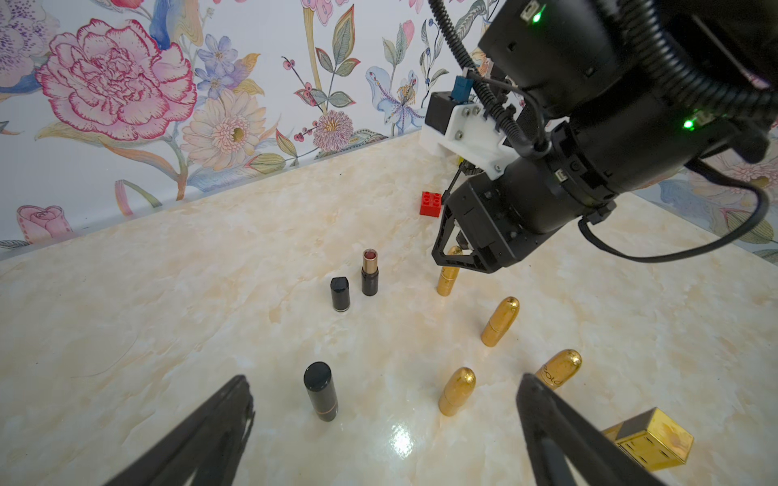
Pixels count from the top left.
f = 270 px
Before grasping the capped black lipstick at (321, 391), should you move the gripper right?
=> No
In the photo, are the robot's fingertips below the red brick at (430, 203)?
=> Yes.
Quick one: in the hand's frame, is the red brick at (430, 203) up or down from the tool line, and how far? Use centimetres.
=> You'd move 6.8cm down.
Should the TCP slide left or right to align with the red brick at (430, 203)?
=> Going by the photo, right.
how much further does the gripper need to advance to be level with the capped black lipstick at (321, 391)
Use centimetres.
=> 6.5cm more.
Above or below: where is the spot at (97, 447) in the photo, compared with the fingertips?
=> In the photo, the spot at (97, 447) is below the fingertips.
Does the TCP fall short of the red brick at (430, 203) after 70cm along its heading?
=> No
